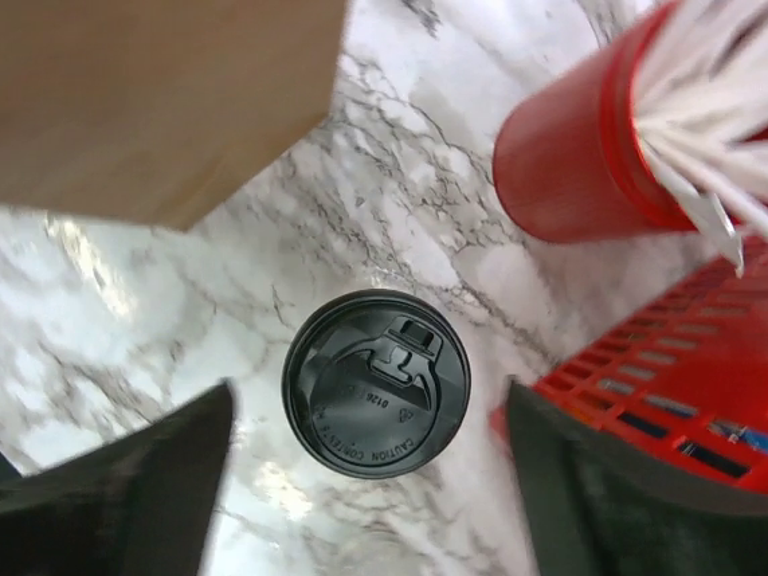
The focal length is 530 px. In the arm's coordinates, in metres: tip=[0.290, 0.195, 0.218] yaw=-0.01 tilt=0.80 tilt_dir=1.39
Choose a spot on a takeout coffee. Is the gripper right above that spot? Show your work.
Takeout coffee: pixel (376, 384)
Where the gripper would land: (341, 352)
Offset right in the picture ≈ 0.016 m
Offset up in the picture ≈ -0.016 m
Picture right, in the arm's axes = (cos(yaw), sin(yaw)) = (cos(-0.01), sin(-0.01)) = (1.000, -0.010)
Picture up, in the arm's axes = (-sin(yaw), cos(yaw)) = (0.010, 1.000)
Move = offset right × picture right + offset up × picture up = 0.016 × (1.000, -0.010) + (-0.016) × (0.010, 1.000) = (0.016, -0.016) m
New position = tip + move = (0.290, 0.195) + (0.016, -0.016) = (0.306, 0.179) m
Distance to move = √(0.016² + (-0.016)²) = 0.023 m
Lined up (within 0.02 m)? 0.023 ≥ 0.02, so no
